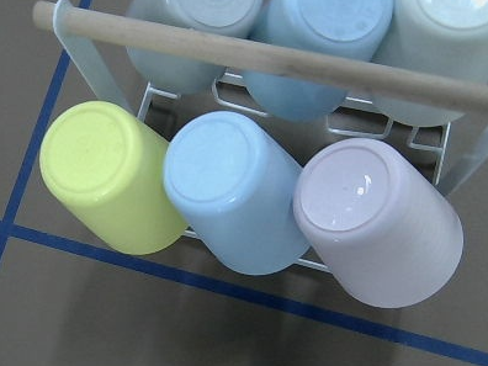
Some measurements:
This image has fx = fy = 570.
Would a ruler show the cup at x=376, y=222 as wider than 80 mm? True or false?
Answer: false
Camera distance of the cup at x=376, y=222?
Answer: 260 mm.
